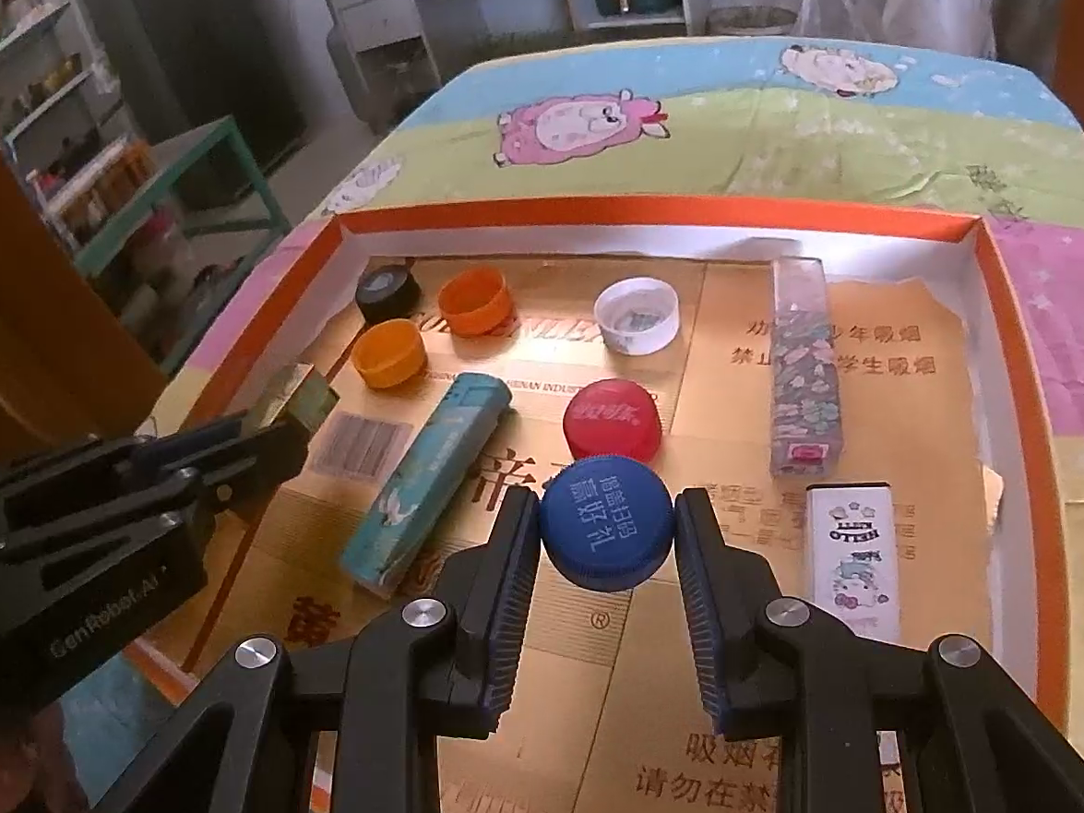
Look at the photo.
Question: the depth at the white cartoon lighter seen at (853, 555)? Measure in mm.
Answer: 131

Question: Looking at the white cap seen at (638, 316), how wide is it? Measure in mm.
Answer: 31

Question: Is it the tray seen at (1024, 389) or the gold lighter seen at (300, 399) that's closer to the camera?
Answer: tray

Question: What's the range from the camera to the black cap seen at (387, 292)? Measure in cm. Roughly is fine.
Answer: 24

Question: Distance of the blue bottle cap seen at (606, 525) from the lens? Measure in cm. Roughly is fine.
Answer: 11

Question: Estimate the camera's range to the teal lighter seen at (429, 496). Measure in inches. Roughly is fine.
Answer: 7

